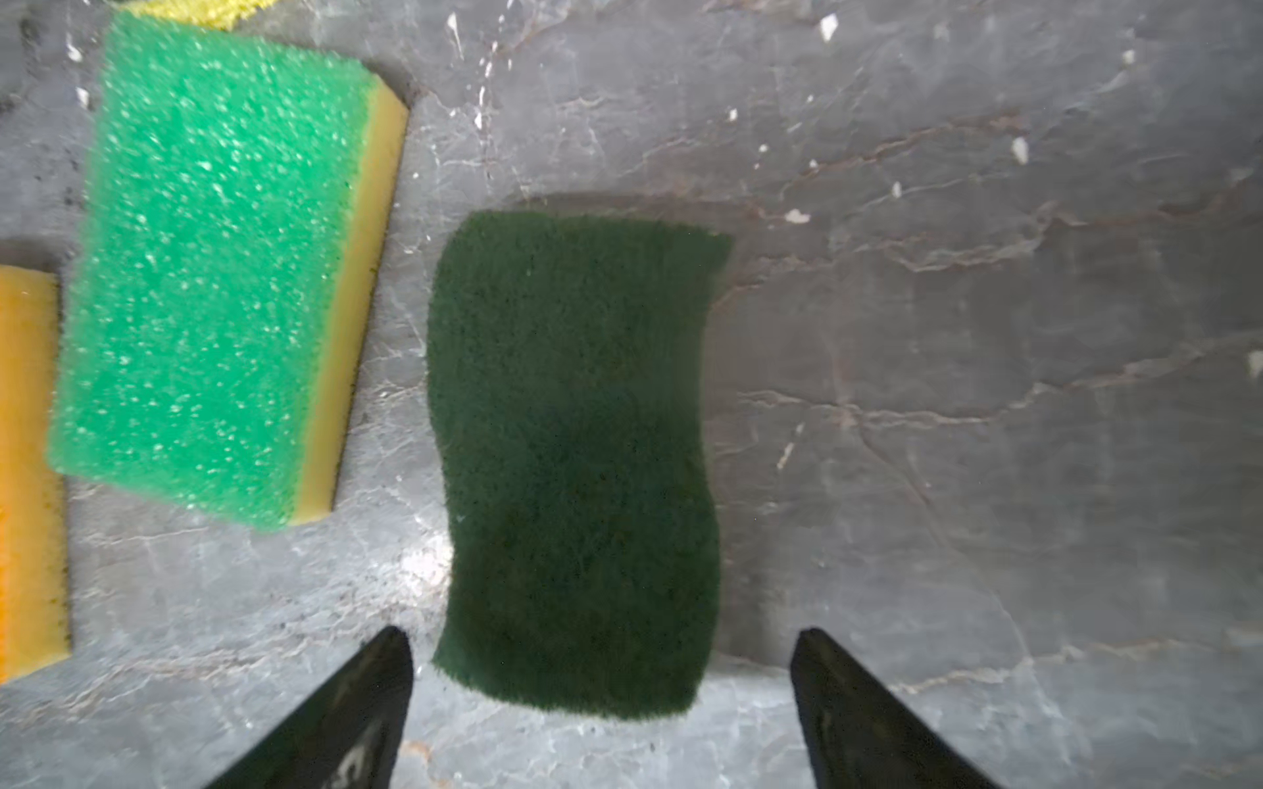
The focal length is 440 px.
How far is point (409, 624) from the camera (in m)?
0.135
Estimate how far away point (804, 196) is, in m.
0.121
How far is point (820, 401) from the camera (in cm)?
12.3
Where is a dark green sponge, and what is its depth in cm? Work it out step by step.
Pixel: (574, 464)
Edges: (441, 460), (705, 469)
Apparent size = √((705 − 441)² + (469 − 460)²) = 264 px
Actual size ≈ 6.4 cm
Depth = focal length × actual size / apparent size = 440 × 6.4 / 264 = 10.7 cm
